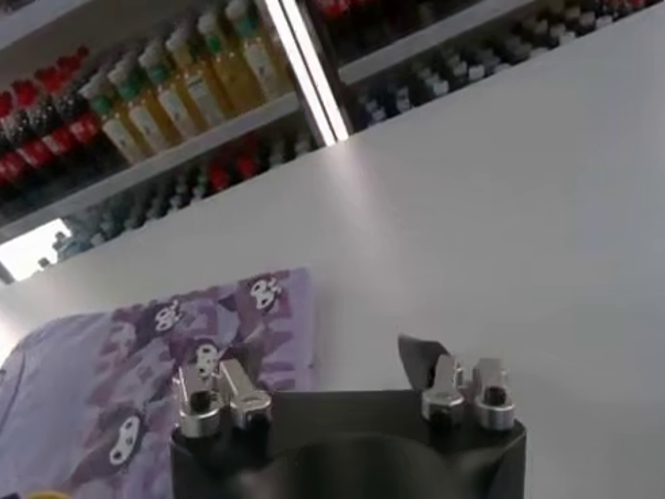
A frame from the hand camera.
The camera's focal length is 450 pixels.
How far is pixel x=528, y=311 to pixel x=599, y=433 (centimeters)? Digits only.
7.2
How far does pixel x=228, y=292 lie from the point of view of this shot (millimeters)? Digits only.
335
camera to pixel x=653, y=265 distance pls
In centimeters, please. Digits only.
23.4
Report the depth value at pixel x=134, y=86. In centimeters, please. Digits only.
97.1
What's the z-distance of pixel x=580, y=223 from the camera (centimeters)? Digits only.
27.6
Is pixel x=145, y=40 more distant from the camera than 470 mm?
yes
